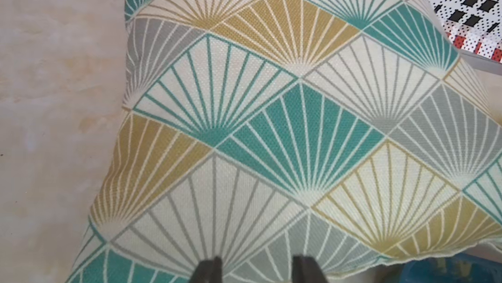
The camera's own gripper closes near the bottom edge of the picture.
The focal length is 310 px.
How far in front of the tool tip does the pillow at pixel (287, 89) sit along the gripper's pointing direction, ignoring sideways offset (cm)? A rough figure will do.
about 13 cm
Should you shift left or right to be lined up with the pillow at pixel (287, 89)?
right
